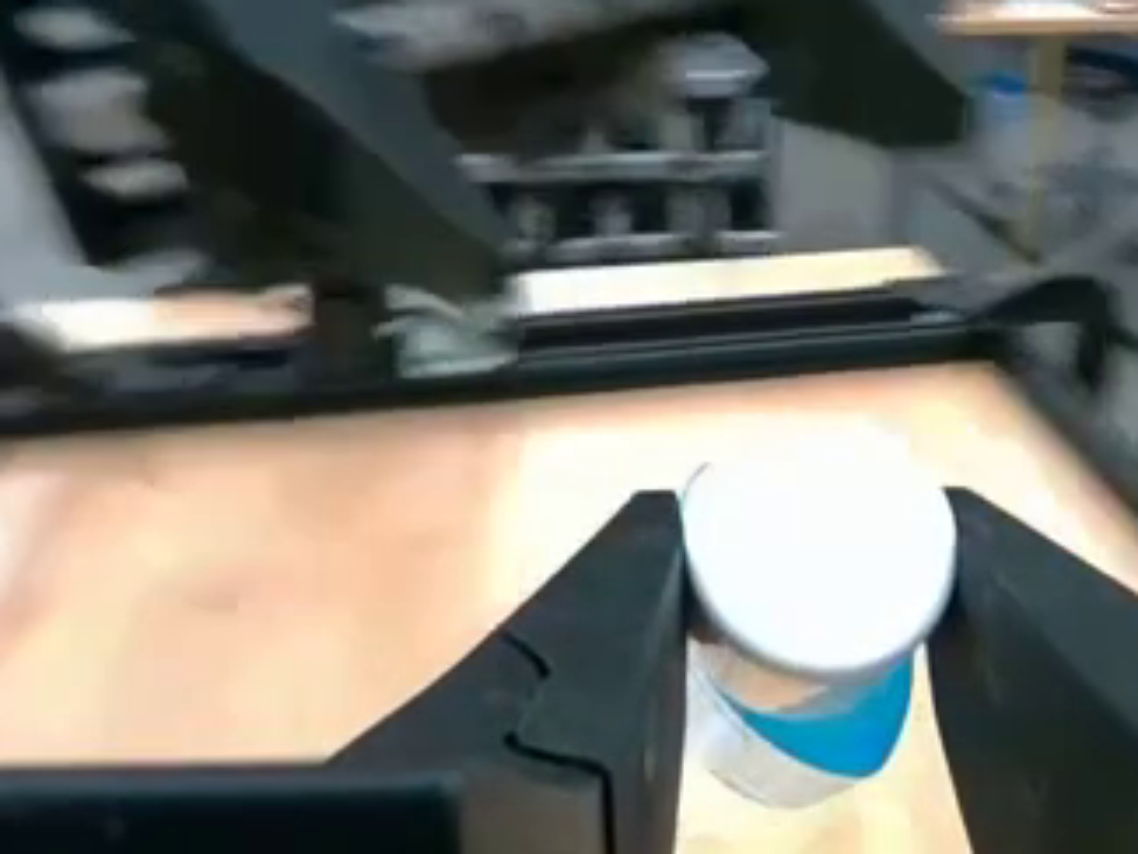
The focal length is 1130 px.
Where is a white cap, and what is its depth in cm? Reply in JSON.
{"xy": [821, 530], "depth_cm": 9.2}
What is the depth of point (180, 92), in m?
0.17
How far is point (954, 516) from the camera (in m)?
0.10
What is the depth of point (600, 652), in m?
0.07
